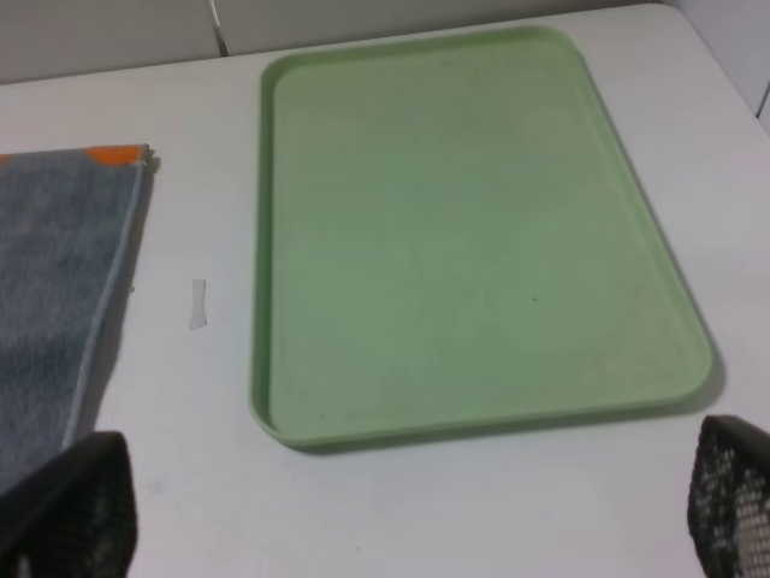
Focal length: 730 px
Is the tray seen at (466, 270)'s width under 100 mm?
No.
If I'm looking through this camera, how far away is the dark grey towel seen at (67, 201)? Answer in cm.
Roughly 53.5 cm.
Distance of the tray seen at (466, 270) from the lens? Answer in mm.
Roughly 484 mm.
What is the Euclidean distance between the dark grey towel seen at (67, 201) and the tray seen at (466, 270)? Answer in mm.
Roughly 292 mm.
